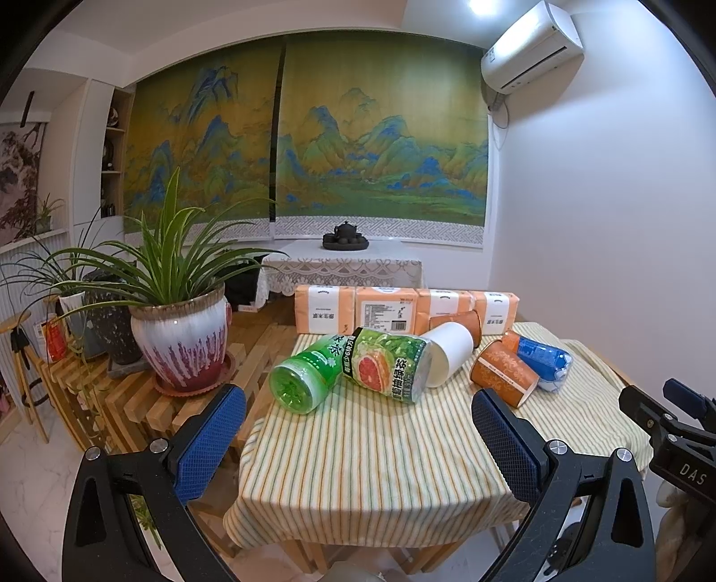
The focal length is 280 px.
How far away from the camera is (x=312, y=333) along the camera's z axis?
0.52 m

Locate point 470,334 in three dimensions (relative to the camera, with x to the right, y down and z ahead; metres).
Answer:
(0.173, 0.047, 0.404)

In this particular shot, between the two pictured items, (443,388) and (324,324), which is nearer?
(443,388)

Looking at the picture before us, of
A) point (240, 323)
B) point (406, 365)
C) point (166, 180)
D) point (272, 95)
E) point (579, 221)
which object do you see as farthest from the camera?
point (166, 180)

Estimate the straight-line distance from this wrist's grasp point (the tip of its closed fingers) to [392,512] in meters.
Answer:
0.17

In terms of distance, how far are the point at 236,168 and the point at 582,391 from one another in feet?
6.85

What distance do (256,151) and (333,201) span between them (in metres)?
0.66

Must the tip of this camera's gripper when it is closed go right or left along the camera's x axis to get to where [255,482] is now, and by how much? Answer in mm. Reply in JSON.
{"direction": "left", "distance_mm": 99}

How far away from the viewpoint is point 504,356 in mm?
331

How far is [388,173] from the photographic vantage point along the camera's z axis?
1.67m

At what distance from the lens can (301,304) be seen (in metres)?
0.50

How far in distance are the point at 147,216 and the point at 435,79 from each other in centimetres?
246.1

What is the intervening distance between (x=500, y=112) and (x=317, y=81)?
1.30m

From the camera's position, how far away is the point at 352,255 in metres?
1.25

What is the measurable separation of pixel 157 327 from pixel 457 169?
6.272 ft

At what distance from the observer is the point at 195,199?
5.485 feet

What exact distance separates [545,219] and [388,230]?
1.02 meters

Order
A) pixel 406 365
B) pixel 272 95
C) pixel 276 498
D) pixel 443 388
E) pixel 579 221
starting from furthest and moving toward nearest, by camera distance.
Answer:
pixel 272 95
pixel 579 221
pixel 443 388
pixel 406 365
pixel 276 498

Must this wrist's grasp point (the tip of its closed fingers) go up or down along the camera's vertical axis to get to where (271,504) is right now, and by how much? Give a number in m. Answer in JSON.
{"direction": "down", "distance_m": 0.145}

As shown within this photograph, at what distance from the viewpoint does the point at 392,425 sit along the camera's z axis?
0.30m

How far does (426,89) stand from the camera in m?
1.44

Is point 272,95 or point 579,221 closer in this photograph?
point 579,221

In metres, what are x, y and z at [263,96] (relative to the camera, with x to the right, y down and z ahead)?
(-0.671, -1.448, 1.428)

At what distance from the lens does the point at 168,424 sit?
297mm

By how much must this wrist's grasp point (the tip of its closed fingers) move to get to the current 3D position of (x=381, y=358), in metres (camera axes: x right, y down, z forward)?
(0.026, 0.029, 0.188)

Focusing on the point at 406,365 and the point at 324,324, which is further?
the point at 324,324

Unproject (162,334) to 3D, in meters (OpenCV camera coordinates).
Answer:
(-0.246, 0.037, 0.279)
